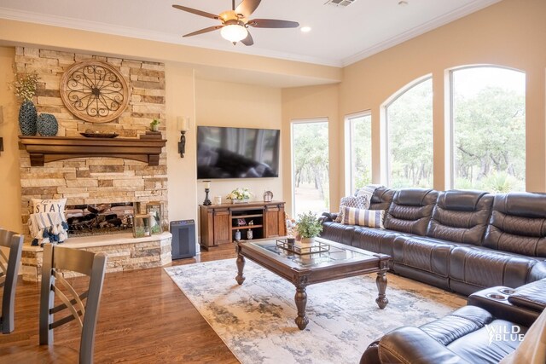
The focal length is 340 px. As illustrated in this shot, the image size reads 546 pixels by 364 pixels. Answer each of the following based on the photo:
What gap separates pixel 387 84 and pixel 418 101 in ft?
1.98

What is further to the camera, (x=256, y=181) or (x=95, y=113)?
(x=256, y=181)

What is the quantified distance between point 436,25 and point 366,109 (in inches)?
66.8

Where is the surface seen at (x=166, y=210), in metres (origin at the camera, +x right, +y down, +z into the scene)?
(-1.67, 0.44, 5.34)

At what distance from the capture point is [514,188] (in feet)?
13.6

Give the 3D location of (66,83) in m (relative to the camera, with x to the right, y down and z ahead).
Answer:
(-2.87, -1.36, 4.71)

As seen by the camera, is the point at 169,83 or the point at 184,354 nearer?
the point at 184,354

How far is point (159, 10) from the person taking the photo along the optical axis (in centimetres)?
427

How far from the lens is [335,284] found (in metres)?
3.88

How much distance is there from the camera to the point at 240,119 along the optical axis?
22.0ft

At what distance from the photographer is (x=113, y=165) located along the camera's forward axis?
197 inches

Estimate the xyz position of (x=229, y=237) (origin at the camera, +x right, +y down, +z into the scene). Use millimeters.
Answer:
(-778, 982, 6016)

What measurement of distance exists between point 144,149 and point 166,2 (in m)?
2.02

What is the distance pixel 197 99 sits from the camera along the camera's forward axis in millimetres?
6309

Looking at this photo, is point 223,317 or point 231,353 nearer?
point 231,353

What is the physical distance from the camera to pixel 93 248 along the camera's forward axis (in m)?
4.48

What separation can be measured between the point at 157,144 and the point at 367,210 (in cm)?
323

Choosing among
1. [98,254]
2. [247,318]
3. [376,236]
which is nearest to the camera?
[98,254]

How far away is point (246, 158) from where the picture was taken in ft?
21.7

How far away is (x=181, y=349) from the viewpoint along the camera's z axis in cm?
257

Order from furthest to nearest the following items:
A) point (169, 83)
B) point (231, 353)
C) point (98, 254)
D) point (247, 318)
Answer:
1. point (169, 83)
2. point (247, 318)
3. point (231, 353)
4. point (98, 254)

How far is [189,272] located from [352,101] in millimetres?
4190

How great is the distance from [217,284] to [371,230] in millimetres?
2090
